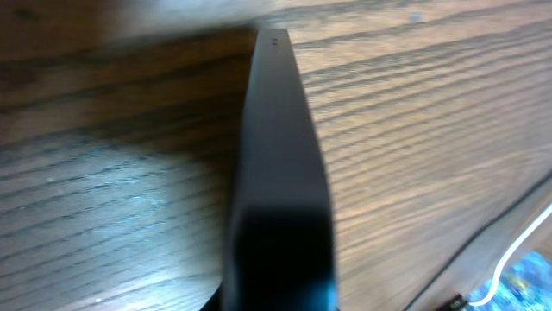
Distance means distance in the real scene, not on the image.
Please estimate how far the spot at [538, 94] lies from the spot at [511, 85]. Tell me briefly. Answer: Somewhere around 0.052 m.
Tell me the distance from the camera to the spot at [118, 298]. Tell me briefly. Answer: 0.113 m.
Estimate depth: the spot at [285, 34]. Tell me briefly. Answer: I'd estimate 0.081 m.
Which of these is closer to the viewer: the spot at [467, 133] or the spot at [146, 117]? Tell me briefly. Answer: I'd say the spot at [146, 117].
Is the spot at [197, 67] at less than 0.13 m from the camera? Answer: Yes
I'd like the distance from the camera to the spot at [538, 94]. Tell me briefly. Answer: Roughly 0.204 m from the viewpoint.
